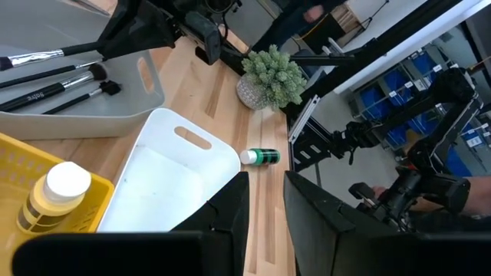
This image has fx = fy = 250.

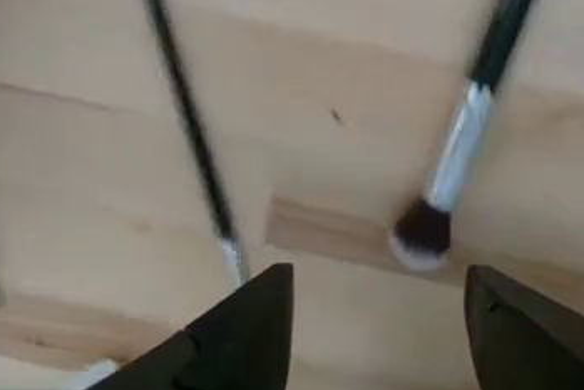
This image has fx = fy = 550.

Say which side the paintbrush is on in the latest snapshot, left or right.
right
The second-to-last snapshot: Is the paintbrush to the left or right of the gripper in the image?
left
